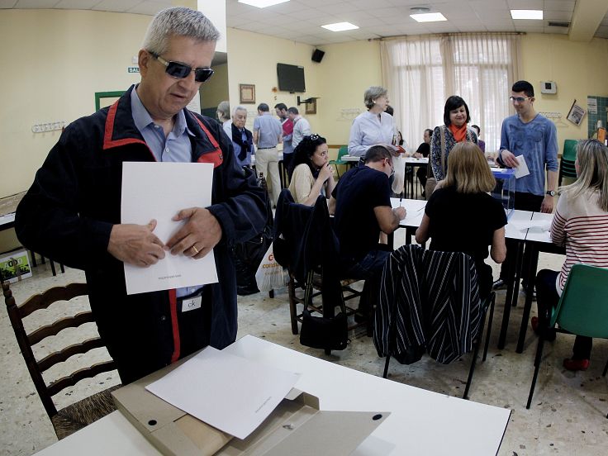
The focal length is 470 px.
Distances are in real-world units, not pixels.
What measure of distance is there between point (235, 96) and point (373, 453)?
7.86m

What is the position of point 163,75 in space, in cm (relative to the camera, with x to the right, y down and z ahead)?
(-32, -35, 107)

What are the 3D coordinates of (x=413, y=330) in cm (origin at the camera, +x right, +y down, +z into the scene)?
(55, 51, 232)

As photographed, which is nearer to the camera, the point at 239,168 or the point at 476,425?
the point at 476,425

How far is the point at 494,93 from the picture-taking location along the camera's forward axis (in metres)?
8.80

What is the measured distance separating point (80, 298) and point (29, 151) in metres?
1.86

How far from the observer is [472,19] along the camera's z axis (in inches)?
296

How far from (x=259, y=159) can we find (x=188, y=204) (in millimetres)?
6401

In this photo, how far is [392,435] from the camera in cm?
92

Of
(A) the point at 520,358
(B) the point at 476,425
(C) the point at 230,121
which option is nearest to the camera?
(B) the point at 476,425

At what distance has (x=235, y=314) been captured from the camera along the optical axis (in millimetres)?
1310

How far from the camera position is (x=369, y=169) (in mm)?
2829

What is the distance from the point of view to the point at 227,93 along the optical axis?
22.4 ft

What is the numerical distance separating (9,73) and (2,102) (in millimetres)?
300

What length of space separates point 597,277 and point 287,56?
8307mm

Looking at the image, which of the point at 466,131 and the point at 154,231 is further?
the point at 466,131

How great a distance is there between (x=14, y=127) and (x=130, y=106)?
14.2ft

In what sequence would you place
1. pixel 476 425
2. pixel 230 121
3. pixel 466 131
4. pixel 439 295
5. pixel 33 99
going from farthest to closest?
pixel 230 121, pixel 33 99, pixel 466 131, pixel 439 295, pixel 476 425

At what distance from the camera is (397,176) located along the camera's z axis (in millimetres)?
4431

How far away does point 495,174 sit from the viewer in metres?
3.23

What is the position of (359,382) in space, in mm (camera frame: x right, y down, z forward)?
(131, 362, 1096)

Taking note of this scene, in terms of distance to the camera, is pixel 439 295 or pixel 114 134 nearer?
pixel 114 134

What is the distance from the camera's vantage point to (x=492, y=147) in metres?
9.08
